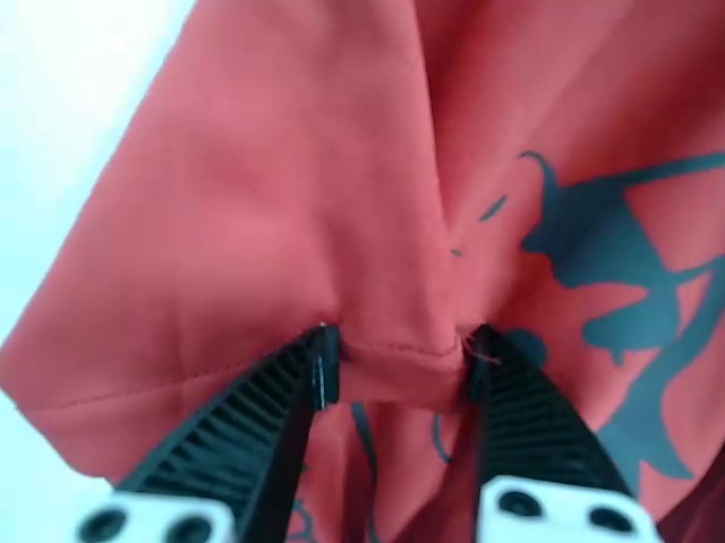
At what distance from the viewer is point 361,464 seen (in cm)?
14.2

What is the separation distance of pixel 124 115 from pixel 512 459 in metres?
0.10

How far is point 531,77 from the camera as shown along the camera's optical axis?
0.344 ft

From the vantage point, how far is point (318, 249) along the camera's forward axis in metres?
0.12

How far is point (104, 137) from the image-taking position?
0.11 m

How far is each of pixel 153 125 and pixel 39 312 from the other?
54 millimetres

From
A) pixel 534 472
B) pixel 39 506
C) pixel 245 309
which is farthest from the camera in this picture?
pixel 39 506

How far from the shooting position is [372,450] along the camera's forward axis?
140mm

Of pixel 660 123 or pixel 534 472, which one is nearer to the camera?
pixel 534 472

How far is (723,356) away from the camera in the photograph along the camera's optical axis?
12.5 cm

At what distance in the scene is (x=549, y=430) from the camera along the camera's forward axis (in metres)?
0.09

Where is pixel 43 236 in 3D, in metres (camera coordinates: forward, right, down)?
(0.115, -0.071, -0.008)

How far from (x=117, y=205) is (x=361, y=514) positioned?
105mm

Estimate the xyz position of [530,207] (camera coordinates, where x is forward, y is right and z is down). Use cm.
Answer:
(11.8, 3.9, -1.5)

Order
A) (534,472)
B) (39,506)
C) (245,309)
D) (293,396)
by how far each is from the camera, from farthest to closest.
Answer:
1. (39,506)
2. (245,309)
3. (293,396)
4. (534,472)

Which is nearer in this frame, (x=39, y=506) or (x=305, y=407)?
(x=305, y=407)

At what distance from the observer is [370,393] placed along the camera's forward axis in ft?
0.43

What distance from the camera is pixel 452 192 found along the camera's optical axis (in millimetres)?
114

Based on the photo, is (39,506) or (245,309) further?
(39,506)

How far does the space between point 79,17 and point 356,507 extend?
136 mm

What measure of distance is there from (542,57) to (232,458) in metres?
0.10

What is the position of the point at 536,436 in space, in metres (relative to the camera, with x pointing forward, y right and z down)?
(0.090, 0.031, 0.029)

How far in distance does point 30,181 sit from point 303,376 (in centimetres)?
7.2
